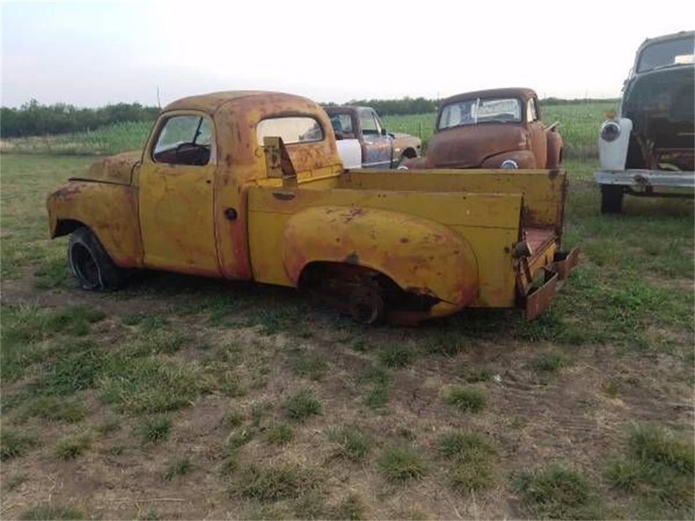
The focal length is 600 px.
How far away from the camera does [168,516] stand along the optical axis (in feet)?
8.32

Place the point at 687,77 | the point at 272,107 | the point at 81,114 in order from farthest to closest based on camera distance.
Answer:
the point at 81,114
the point at 687,77
the point at 272,107

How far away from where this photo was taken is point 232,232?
456cm

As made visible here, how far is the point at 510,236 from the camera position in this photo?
356cm

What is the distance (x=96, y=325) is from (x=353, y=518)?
316 cm

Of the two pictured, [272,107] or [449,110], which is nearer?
[272,107]

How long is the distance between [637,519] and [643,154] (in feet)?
21.3

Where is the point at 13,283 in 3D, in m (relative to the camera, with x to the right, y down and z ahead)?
(-3.39, 0.23, 6.08)

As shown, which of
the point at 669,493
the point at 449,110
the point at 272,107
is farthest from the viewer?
the point at 449,110

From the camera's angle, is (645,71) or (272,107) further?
(645,71)

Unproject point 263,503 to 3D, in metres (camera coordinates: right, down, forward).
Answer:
(-0.36, 1.04, 2.57)

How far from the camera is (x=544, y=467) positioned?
2.69 metres

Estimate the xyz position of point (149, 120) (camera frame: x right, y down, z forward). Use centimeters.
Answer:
(-1405, -997, 4253)

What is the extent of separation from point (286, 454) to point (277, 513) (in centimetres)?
42

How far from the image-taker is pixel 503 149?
8.35m

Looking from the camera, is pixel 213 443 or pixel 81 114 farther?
pixel 81 114

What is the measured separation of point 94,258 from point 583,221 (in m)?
5.69

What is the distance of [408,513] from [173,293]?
11.7 ft

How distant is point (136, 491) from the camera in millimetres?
2717

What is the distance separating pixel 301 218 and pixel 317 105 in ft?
5.99

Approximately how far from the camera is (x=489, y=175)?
4887 millimetres

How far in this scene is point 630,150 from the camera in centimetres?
783

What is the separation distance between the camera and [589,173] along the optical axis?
12.3 meters
